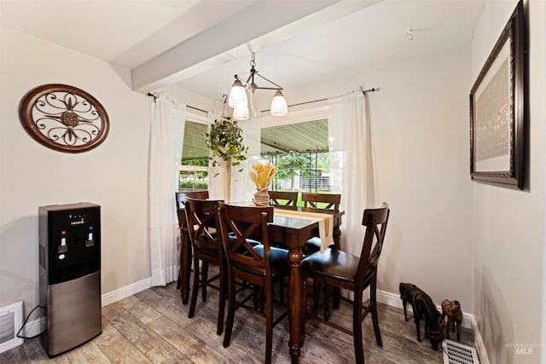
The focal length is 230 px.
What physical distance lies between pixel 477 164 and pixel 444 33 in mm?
1075

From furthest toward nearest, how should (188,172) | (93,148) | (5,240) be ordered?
(188,172) > (93,148) > (5,240)

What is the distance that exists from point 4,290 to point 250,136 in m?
2.81

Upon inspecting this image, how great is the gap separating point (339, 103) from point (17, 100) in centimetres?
289

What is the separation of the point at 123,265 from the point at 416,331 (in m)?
2.85

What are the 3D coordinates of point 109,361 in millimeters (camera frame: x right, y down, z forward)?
(-1145, 1261, 1643)

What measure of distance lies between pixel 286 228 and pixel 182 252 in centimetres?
136

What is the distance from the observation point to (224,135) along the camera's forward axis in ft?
10.6

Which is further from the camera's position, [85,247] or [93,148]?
[93,148]

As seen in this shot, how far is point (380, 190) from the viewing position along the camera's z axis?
8.04ft

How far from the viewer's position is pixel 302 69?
2506mm

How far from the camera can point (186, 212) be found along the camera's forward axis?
213 cm

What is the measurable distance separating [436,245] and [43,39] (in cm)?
390

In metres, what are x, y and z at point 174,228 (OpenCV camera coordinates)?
(-1.22, 0.57, 2.91)

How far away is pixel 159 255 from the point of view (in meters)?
2.72

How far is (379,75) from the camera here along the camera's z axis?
95.6 inches

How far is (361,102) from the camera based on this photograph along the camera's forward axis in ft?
8.05

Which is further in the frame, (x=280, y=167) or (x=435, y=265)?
(x=280, y=167)

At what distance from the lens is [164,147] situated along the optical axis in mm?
2748

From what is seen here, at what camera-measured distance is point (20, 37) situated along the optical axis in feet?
6.14

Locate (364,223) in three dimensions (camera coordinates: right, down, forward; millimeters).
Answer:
(565, 258, 1445)

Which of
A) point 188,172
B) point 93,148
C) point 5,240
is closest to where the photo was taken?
point 5,240
